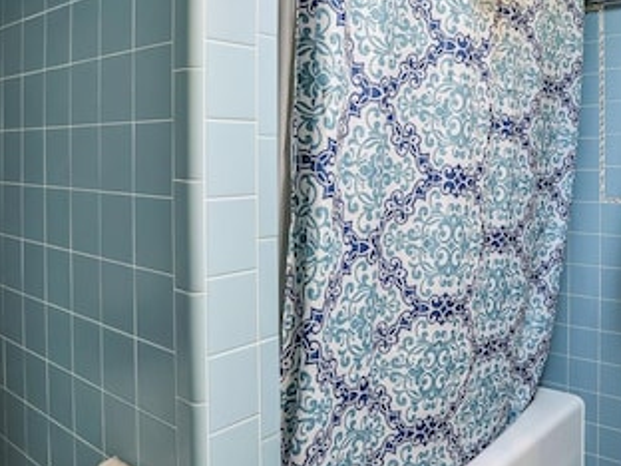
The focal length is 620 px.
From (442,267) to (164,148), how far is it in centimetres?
75

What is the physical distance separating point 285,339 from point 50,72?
686mm

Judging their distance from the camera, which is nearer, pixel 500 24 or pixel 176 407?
pixel 176 407

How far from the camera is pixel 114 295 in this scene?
1122 mm

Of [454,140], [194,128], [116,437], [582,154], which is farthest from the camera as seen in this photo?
[582,154]

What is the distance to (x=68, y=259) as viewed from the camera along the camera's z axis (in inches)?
48.4

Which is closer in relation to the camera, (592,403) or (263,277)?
(263,277)

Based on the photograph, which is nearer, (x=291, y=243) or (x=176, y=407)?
(x=176, y=407)

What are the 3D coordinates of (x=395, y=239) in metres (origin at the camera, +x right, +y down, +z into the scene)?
(0.18, 0.01, 1.31)

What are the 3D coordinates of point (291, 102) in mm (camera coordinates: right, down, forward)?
(-33, -248, 1154)

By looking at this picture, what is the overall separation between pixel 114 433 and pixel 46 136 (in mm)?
572

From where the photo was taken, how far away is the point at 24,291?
4.55 feet

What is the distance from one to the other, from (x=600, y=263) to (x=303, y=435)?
1330 mm

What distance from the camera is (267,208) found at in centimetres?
102

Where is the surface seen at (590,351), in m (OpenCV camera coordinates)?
(0.97, 0.41, 2.11)

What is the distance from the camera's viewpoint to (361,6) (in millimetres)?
1156

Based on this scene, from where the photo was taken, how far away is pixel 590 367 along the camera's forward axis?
2.11 metres

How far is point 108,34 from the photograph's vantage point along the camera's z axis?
42.3 inches

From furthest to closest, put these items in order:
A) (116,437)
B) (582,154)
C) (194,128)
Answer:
(582,154), (116,437), (194,128)

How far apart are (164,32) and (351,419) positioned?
0.84 metres

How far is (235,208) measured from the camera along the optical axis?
0.97m

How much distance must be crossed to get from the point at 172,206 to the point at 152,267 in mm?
117

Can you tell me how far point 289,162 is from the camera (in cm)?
117
